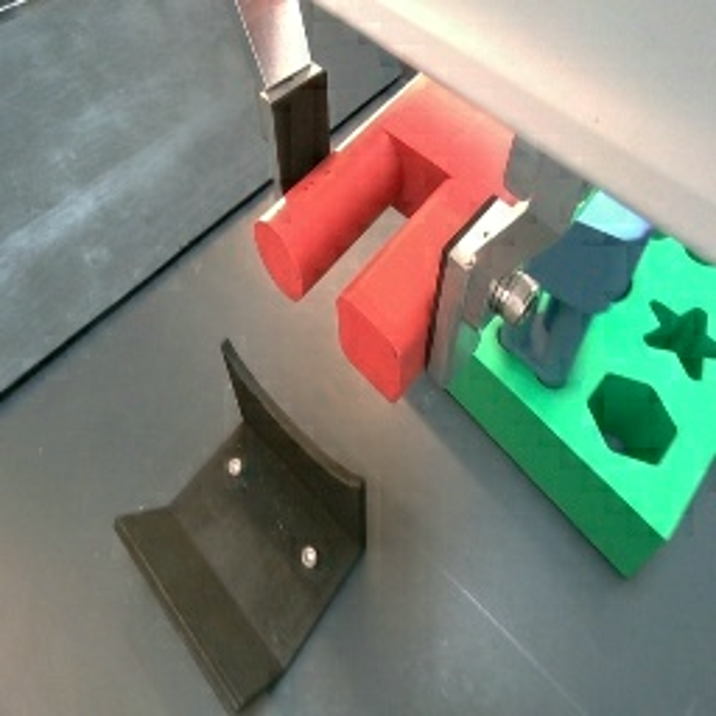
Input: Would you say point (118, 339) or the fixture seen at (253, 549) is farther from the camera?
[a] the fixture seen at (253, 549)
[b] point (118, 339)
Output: [b]
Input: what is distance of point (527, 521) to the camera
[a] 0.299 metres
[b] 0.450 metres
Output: [a]
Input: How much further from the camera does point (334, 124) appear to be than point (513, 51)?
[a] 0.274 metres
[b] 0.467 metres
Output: [b]
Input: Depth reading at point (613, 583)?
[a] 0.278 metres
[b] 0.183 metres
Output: [a]
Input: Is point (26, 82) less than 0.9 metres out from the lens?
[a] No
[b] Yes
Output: [b]
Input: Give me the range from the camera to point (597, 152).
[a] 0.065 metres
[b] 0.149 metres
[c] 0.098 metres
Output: [a]
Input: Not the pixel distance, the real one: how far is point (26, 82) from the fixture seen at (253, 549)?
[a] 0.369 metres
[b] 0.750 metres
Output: [a]
